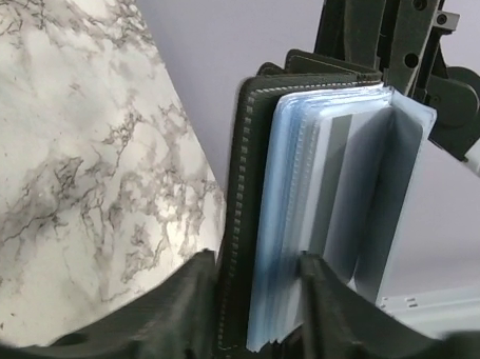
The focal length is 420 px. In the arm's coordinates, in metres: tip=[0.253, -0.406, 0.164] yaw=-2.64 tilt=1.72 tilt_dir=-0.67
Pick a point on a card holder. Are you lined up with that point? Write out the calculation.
Card holder: pixel (260, 94)
Spot straight below the gripper: (258, 261)
Gap right in the image ≈ -0.056 m
Gap up in the image ≈ -0.011 m, ignoring height (the point only appears above the landing spot because of the viewpoint)
Image right, in the arm's axes = (cos(yaw), sin(yaw)) = (cos(-2.64), sin(-2.64)) = (-0.877, -0.481)
Image up, in the arm's axes = (-sin(yaw), cos(yaw)) = (0.481, -0.877)
Move = gap right · image right + gap up · image up = -0.056 · (-0.877, -0.481) + (-0.011) · (0.481, -0.877) = (0.044, 0.037) m
Target = tip + move = (0.253, -0.406) + (0.044, 0.037) = (0.297, -0.369) m
Distance to move = √(0.044² + 0.037²) = 0.057 m
Lined up (within 0.02 m)? 0.057 ≥ 0.02, so no
